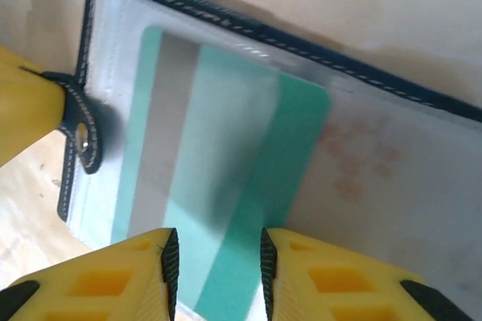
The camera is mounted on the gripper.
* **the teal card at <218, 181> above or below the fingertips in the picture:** above
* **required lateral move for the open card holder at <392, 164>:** right
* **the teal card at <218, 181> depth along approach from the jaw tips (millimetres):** 12
